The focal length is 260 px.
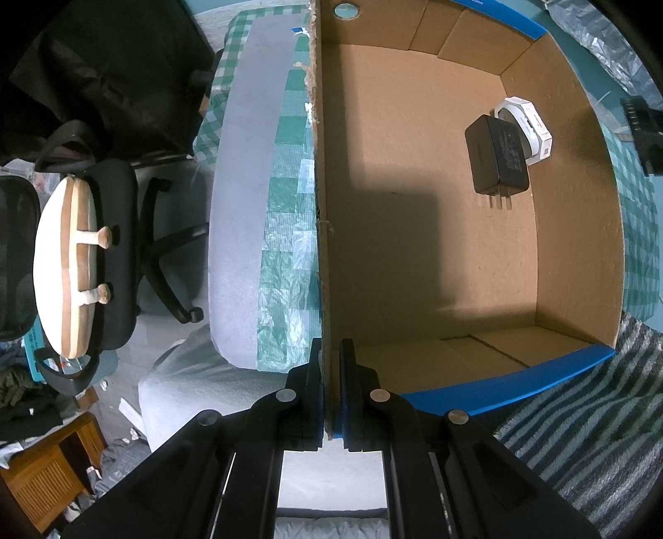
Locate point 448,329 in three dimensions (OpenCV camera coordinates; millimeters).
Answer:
(99, 42, 193)

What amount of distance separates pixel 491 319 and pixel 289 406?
7.84 inches

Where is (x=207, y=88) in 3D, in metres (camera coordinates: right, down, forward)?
(-0.446, -0.696, 0.651)

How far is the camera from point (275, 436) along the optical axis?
63 mm

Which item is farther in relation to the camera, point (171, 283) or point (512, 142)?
point (171, 283)

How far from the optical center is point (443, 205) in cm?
18.8

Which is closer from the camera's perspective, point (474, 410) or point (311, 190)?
point (474, 410)

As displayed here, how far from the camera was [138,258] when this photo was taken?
19.19 inches

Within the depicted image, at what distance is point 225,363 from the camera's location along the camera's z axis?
57.5cm

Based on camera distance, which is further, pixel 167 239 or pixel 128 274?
pixel 167 239

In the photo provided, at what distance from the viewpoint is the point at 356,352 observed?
0.18 metres

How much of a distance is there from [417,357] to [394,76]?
247 millimetres

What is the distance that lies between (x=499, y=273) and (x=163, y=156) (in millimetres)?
1110

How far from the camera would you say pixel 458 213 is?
0.19 meters

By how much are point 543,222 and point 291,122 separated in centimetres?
25.5

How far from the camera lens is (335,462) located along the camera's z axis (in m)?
0.46

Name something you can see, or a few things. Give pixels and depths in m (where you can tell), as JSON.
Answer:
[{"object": "white charger", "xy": [526, 122]}, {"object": "black power adapter", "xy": [495, 155], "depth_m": 0.147}, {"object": "office chair", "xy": [103, 248]}, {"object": "striped fabric", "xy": [580, 435]}]

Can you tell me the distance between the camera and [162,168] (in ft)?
2.76
